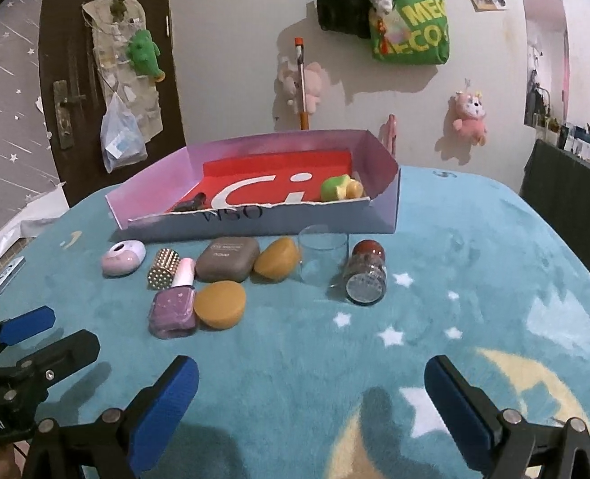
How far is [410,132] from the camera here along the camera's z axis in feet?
3.720

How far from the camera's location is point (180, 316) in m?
0.168

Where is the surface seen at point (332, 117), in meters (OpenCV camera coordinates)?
(0.167, -0.572, 1.186)

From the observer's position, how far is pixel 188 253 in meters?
0.263

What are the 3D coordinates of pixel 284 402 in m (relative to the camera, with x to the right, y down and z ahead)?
(-0.006, 0.085, 0.126)

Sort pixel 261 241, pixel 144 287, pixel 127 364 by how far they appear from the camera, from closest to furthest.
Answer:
pixel 127 364
pixel 144 287
pixel 261 241

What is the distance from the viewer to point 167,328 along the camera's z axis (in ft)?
0.549

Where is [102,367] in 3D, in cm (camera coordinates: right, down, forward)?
(-14.3, 8.6, 14.8)

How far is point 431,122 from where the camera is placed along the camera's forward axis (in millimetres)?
1081

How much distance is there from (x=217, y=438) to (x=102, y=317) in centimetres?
16.0

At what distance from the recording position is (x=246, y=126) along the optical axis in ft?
4.257

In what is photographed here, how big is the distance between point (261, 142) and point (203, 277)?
292 millimetres

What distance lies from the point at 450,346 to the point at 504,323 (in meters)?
0.053

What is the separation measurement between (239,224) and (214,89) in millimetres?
1266

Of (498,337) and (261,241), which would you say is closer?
(498,337)

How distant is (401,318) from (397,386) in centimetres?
5.2

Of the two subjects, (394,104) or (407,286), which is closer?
(407,286)

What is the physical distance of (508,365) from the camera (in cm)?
11.8

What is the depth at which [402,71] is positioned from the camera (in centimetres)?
99.2

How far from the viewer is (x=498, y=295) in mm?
171

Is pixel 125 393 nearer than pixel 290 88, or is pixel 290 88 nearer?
pixel 125 393

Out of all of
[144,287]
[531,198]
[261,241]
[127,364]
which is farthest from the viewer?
[531,198]

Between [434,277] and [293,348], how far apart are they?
0.125 meters
